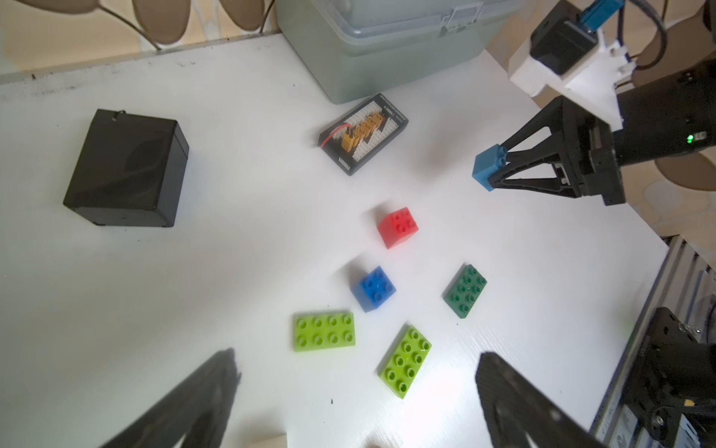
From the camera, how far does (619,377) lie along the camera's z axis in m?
0.35

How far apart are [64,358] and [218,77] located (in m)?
0.34

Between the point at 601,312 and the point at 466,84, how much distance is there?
0.44 metres

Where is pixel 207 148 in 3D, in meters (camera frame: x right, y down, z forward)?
(-0.186, -0.085, 0.311)

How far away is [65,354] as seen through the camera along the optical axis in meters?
0.21

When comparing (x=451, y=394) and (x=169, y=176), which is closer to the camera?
(x=169, y=176)

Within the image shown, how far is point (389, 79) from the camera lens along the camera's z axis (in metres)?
0.41

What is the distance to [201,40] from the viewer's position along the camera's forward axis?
1.282 feet

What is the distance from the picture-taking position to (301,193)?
1.059 feet

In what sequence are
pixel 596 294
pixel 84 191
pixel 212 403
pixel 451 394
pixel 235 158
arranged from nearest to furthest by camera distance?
pixel 212 403 → pixel 84 191 → pixel 451 394 → pixel 235 158 → pixel 596 294

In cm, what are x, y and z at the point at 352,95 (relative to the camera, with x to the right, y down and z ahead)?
(-0.7, -18.5, 39.2)

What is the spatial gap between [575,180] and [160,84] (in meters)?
0.49

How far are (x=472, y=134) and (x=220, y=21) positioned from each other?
0.45 m

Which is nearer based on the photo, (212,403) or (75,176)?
(212,403)

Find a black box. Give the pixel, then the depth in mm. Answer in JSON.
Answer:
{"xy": [123, 167], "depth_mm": 232}

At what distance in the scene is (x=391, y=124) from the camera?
388mm

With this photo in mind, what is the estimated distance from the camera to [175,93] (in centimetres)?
32.7

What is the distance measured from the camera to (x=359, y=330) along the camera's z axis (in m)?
0.28
